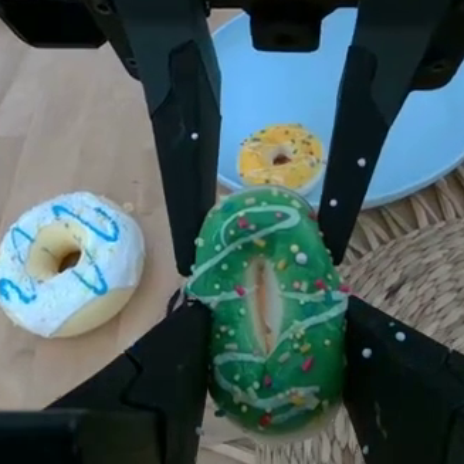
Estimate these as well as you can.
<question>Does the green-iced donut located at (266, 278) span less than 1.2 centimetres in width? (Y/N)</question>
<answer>N</answer>
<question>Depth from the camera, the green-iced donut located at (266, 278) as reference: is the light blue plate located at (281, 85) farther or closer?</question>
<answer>farther</answer>
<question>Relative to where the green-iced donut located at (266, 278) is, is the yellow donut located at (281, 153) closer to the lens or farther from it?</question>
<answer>farther</answer>
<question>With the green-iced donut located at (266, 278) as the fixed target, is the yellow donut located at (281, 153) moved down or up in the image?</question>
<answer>down</answer>
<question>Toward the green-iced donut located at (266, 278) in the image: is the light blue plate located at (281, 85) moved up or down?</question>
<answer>down</answer>
